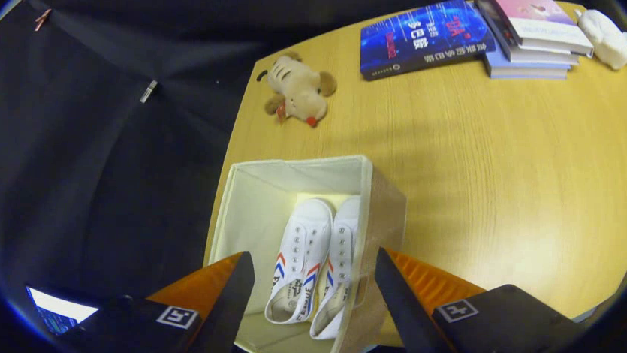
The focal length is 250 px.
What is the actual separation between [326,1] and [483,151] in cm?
62.1

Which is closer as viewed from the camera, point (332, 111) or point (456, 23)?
point (456, 23)

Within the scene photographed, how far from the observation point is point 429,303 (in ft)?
0.277

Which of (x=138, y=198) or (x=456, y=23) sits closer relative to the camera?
(x=456, y=23)

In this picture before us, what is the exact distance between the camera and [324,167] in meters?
0.262

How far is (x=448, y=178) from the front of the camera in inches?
12.88

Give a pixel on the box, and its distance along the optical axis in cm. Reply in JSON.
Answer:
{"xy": [387, 209], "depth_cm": 26.1}

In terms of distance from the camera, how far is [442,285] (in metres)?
0.099

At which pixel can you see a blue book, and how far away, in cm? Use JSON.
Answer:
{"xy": [422, 37], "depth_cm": 35.6}

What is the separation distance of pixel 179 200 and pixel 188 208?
0.174ft

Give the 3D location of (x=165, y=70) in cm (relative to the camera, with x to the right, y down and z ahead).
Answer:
(-64.0, -50.4, 82.5)

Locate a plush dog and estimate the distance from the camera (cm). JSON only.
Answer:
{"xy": [299, 89], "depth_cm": 48.8}

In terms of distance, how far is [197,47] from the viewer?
750 millimetres

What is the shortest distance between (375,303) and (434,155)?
25.8cm

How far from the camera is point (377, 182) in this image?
23.1 centimetres

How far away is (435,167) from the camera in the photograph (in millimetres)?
344

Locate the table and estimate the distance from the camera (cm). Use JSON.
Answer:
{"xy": [503, 179], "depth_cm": 27.5}

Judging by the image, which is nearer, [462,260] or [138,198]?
[462,260]

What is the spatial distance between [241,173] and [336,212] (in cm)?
15.9

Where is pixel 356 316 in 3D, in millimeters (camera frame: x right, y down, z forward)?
(40, 154, 196)

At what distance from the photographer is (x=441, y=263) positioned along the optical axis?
0.964 ft
